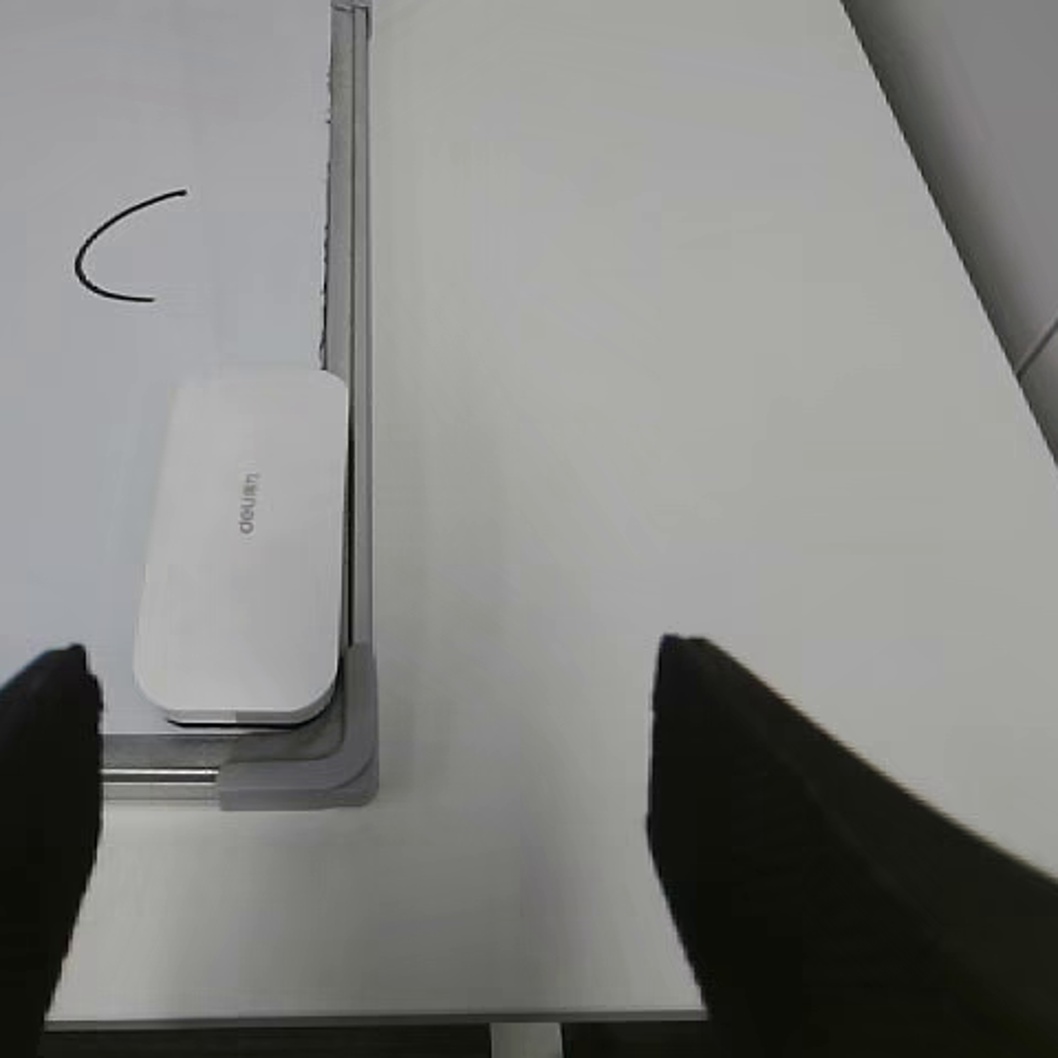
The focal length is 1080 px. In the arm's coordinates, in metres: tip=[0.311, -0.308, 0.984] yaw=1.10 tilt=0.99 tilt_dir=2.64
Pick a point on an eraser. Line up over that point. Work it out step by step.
Eraser: at (243, 541)
Going straight down, the gripper lands at: (321, 996)
Error right in the image ~ -0.027 m
Error up in the image ~ 0.129 m
Image right, in the arm's axes = (cos(yaw), sin(yaw)) = (cos(1.10), sin(1.10)) = (0.454, 0.891)
Image up, in the arm's axes = (-sin(yaw), cos(yaw)) = (-0.891, 0.454)
Move = error right * image right + error up * image up = -0.027 * (0.454, 0.891) + 0.129 * (-0.891, 0.454) = (-0.127, 0.035) m
New position = tip + move = (0.311, -0.308) + (-0.127, 0.035) = (0.184, -0.273) m
Length of the move = sqrt((-0.127)**2 + 0.035**2) = 0.132 m
Already lined up (within 0.02 m)? 0.132 >= 0.02, so no
